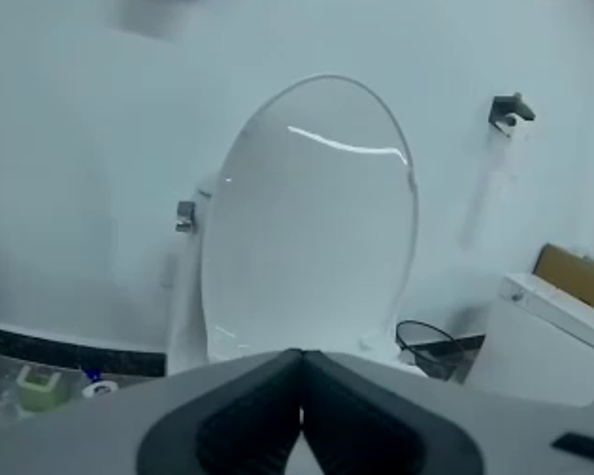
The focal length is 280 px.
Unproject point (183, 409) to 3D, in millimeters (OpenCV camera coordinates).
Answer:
(-29, 45, 65)

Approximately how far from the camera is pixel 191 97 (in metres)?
0.54

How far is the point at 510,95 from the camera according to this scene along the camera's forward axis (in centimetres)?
87.1

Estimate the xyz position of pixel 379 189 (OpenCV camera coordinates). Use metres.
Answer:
(0.136, -0.078, 0.452)

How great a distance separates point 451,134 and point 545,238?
1110 millimetres

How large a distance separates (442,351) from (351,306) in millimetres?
1070

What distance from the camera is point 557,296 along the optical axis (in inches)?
33.81

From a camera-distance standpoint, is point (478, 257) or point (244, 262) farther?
point (478, 257)

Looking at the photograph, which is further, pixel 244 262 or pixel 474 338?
pixel 474 338

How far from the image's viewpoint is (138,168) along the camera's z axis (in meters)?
0.56

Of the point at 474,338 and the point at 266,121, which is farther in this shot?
the point at 474,338

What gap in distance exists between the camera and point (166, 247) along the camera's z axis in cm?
63.9

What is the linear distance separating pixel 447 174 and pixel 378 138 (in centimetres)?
58.2

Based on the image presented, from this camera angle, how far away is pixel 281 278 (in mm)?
413

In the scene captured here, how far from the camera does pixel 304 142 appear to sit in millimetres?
390

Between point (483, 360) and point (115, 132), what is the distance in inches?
56.50

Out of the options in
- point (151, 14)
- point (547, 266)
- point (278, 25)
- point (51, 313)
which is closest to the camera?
point (151, 14)

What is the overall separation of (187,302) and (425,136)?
0.79 metres

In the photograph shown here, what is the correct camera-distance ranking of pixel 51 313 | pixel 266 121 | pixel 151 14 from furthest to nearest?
pixel 51 313 → pixel 151 14 → pixel 266 121

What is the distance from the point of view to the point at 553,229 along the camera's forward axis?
1.34 metres

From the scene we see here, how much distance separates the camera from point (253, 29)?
0.53m

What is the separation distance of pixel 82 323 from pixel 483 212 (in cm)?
140.1

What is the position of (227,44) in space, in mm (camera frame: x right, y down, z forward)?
(-151, -415, 525)
